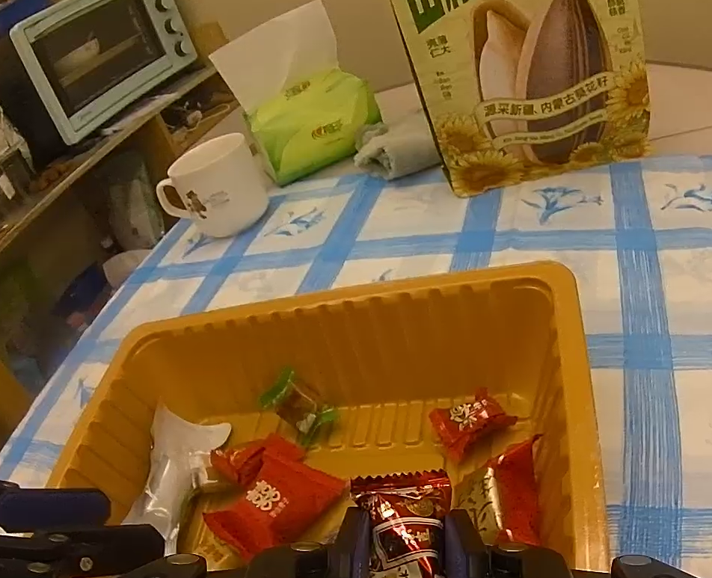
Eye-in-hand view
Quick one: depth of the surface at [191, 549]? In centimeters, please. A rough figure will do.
Roughly 27 cm from the viewpoint.
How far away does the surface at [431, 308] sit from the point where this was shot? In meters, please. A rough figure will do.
Depth: 0.28 m.
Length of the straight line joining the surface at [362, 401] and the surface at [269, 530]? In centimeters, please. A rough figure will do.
Straight line: 10 cm.
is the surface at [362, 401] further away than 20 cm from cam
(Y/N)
Y.
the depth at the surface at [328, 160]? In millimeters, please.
Estimated at 610 mm.
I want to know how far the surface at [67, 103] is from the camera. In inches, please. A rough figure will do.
I'd estimate 39 in.
